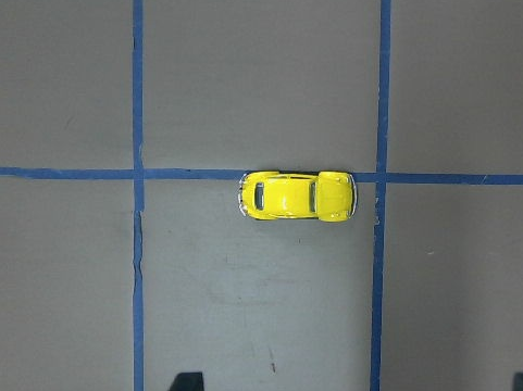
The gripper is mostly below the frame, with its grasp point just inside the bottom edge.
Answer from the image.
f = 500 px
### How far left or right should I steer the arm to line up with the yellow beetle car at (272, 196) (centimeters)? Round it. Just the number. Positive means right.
-5

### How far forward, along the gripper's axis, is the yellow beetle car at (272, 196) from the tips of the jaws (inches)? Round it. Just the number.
12

